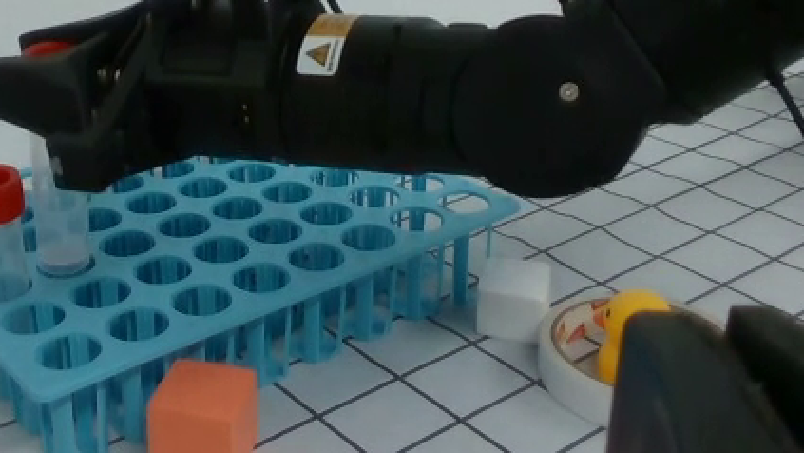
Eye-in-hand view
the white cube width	3.6 cm
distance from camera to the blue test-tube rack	53.8 cm
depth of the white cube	58.4 cm
